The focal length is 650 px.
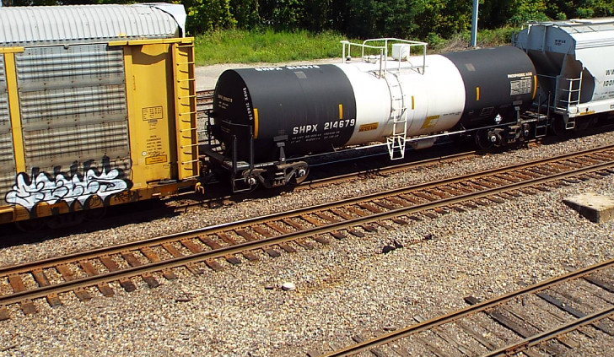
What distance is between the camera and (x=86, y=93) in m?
11.6

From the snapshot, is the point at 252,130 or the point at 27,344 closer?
the point at 27,344

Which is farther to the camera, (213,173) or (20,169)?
(213,173)

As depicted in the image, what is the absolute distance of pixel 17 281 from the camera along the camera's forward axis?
34.7 feet

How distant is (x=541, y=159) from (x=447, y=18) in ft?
94.9

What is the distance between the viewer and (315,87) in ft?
48.2

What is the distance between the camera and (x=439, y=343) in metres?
9.06

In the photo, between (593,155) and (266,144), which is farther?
(593,155)

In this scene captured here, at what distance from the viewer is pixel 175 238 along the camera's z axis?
12349mm

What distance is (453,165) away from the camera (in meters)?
17.6

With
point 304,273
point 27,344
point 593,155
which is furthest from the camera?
point 593,155

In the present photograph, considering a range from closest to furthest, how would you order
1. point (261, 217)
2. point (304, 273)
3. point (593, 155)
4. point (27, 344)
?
1. point (27, 344)
2. point (304, 273)
3. point (261, 217)
4. point (593, 155)

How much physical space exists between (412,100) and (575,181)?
14.9ft

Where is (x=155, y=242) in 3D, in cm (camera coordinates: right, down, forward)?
(-284, 120, 1213)

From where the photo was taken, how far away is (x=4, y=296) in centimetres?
997

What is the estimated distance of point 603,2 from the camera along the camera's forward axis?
49317mm

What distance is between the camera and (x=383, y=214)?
1365 centimetres

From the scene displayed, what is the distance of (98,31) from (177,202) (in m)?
4.32

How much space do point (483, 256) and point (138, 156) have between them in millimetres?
6756

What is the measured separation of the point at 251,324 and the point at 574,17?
4676 centimetres

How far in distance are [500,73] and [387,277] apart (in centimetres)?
888

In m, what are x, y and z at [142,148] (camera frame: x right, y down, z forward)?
(-3.18, -0.59, 12.46)

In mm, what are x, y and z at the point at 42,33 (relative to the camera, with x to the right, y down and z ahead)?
(-4622, -2535, 11111)
